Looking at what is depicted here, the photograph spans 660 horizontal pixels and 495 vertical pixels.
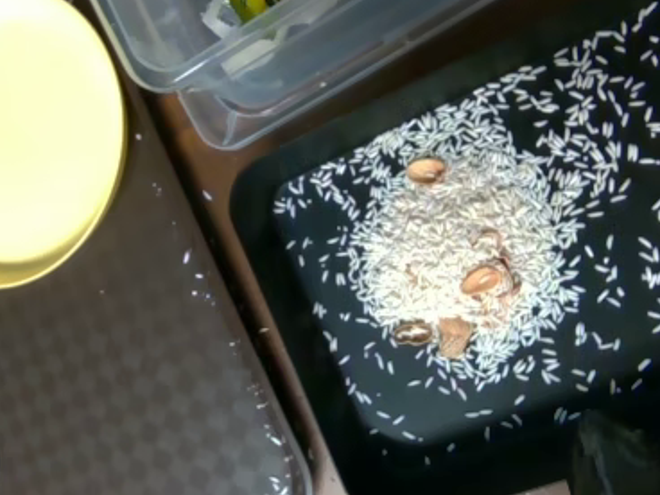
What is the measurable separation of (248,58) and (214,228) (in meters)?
0.099

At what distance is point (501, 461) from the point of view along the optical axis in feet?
0.960

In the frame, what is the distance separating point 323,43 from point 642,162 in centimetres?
16.1

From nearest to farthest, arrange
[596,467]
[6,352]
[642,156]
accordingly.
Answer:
[596,467], [642,156], [6,352]

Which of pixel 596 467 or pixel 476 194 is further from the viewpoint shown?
pixel 476 194

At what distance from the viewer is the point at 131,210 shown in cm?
33.4

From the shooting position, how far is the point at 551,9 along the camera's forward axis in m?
0.290

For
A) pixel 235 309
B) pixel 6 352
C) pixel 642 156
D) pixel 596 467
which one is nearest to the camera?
pixel 596 467

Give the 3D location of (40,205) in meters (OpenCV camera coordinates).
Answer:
(-0.179, -0.026, 0.345)

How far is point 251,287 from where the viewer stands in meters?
0.322

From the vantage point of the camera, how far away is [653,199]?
0.925ft

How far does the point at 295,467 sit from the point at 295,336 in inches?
2.92

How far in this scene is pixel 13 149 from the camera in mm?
348

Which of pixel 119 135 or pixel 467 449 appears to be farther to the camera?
pixel 119 135

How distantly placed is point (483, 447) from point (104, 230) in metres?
0.241

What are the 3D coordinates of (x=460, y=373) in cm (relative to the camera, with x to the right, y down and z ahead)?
(6.4, 6.4, 30.0)

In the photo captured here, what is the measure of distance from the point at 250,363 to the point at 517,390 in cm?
13.8

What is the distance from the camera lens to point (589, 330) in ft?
0.944

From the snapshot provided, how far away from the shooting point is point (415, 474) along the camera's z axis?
0.304 metres

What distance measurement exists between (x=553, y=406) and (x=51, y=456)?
0.959 ft

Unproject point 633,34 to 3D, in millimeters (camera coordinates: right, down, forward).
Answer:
(140, -99, 282)

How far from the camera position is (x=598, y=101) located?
0.938 feet

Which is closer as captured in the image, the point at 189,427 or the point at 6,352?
the point at 189,427
